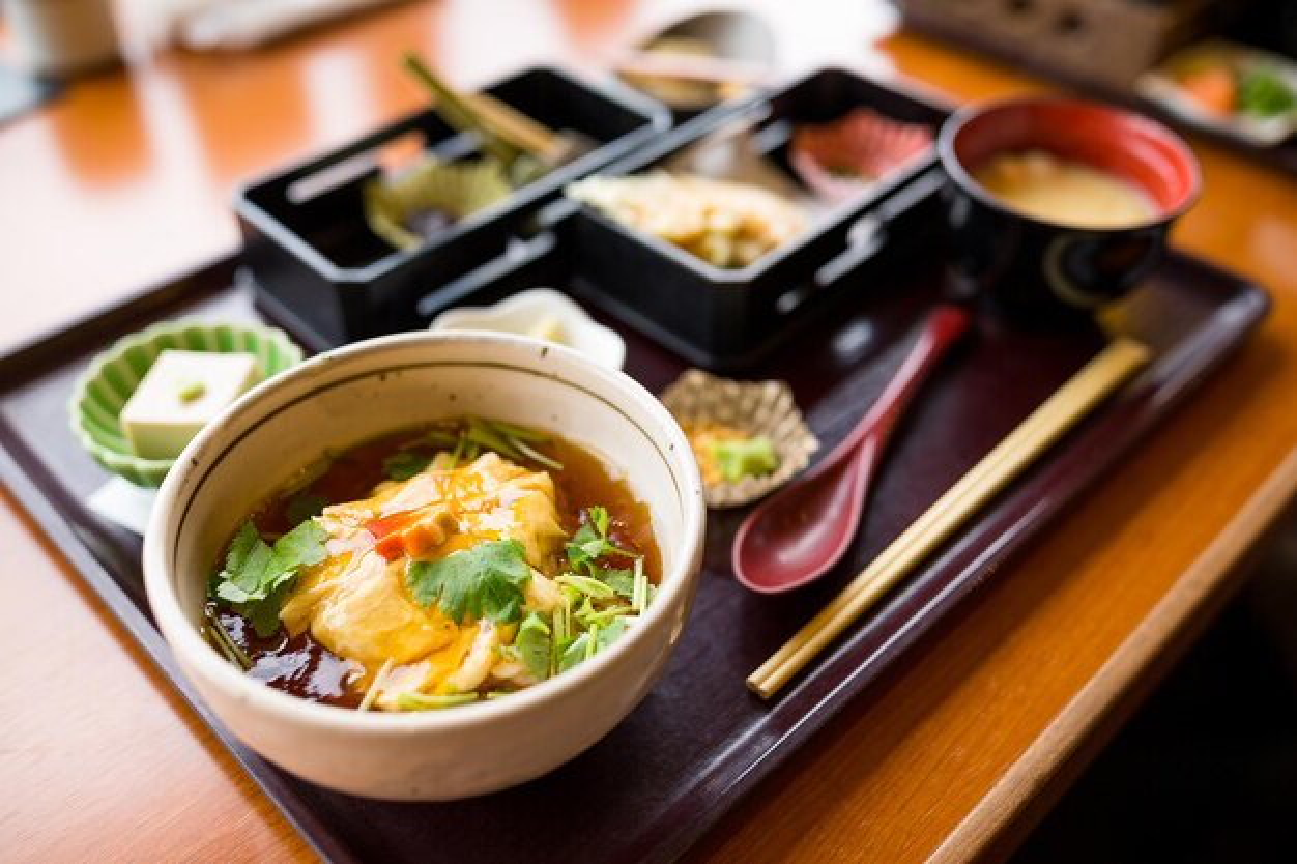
Operator: Which sits in front relative to the camera, the soup bowl with broth @ (384, 610) or the red lacquer spoon?
Robot: the soup bowl with broth
Operator: What's the range from the camera to the red lacquer bowl @ (1057, 247), in meters?
Robot: 0.652 m
Operator: The point at (1026, 286): less than 2 m from camera?
Robot: yes
Operator: Tell me the distance from the camera to the black bento box @ (380, 276). Give it in meters.
Robot: 0.627 m
Operator: How far is the point at (61, 351) from me, looking through this camera, in meters?
Robot: 0.653 m
